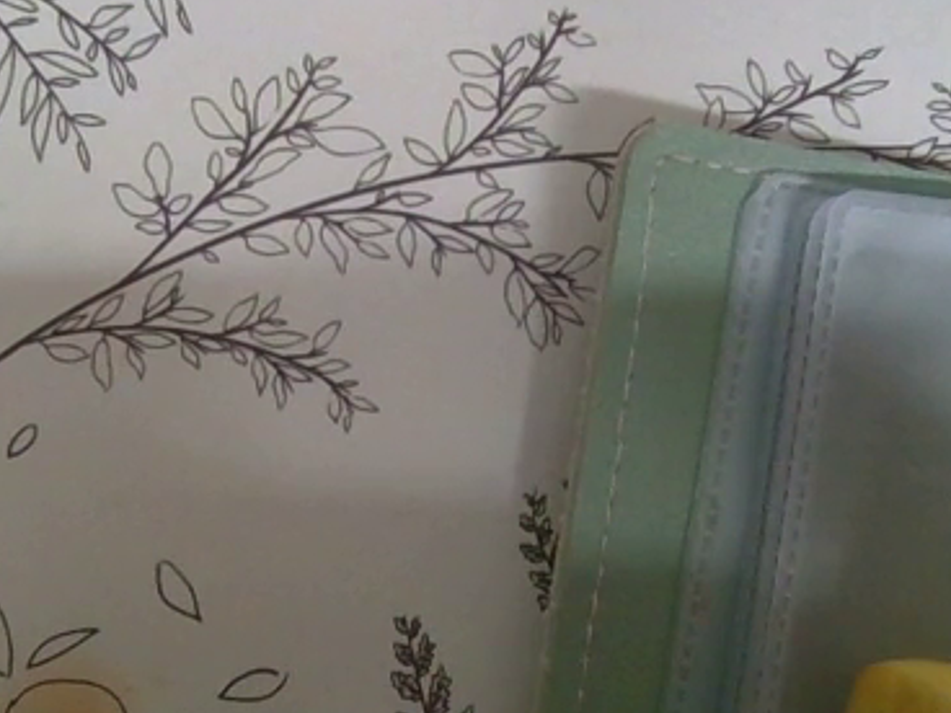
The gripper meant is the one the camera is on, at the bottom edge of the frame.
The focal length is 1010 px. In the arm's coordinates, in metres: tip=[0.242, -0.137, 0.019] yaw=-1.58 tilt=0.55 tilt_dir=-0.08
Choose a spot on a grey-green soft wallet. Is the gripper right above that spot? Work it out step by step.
Grey-green soft wallet: at (908, 414)
Going straight down, the gripper lands at: (424, 683)
Offset right in the image ≈ 0.046 m
Offset up in the image ≈ 0.026 m
Image right, in the arm's axes = (cos(yaw), sin(yaw)) = (cos(-1.58), sin(-1.58)) = (-0.009, -1.000)
Image up, in the arm's axes = (-sin(yaw), cos(yaw)) = (1.000, -0.009)
Move = offset right × image right + offset up × image up = 0.046 × (-0.009, -1.000) + 0.026 × (1.000, -0.009) = (0.026, -0.046) m
Goal = tip + move = (0.242, -0.137) + (0.026, -0.046) = (0.268, -0.183) m
Length of the move = √(0.026² + (-0.046)²) = 0.053 m
Lined up (within 0.02 m)? 0.053 ≥ 0.02, so no
